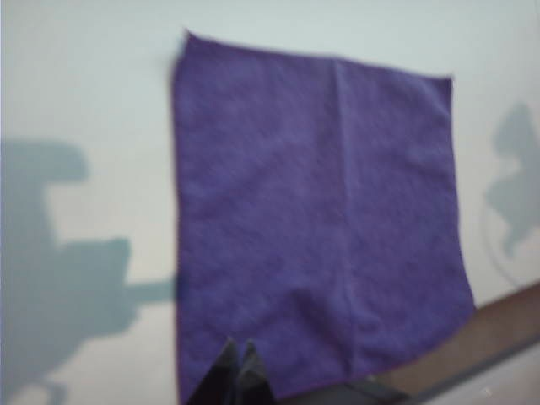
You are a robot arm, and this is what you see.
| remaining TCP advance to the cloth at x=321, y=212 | 231 millimetres |
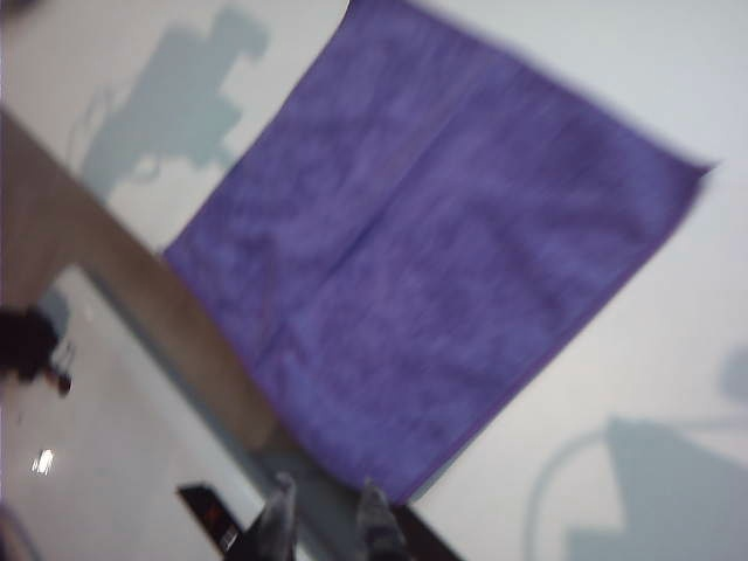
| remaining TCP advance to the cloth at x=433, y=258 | 248 millimetres |
